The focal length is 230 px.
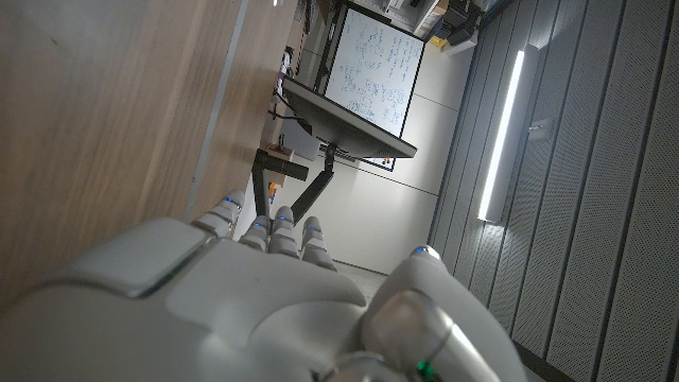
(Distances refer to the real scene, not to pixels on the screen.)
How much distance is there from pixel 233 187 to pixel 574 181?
1689 millimetres

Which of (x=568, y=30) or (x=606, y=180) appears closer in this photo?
(x=606, y=180)

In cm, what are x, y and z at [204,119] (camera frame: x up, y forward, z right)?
(7.6, 25.1, -13.9)

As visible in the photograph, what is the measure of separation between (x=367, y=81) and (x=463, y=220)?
4.357ft

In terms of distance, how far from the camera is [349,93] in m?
1.914

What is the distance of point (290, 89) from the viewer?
1.800ft

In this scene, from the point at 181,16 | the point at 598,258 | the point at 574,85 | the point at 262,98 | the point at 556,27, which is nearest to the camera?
the point at 181,16

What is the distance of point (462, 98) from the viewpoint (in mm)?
2396

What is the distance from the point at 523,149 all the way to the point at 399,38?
124.5 centimetres

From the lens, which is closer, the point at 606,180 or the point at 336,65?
the point at 606,180

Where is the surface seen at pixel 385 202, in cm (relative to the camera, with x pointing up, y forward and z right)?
(-4.9, 229.7, 49.6)

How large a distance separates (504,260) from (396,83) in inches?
57.40

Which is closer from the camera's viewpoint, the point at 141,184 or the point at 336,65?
the point at 141,184

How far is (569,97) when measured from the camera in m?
1.406

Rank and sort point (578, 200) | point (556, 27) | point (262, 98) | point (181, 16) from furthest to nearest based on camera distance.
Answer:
point (556, 27), point (578, 200), point (262, 98), point (181, 16)

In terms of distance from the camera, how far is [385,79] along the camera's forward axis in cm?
195.4

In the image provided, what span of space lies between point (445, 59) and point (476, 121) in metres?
0.717

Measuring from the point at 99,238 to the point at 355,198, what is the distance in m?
2.138

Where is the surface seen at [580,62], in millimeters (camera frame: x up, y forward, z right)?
(740, 1398, 1462)

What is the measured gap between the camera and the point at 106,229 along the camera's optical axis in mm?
158

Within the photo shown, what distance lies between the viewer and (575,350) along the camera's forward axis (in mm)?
1079

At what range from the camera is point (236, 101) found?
32.5 centimetres

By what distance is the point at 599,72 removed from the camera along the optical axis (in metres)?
1.284
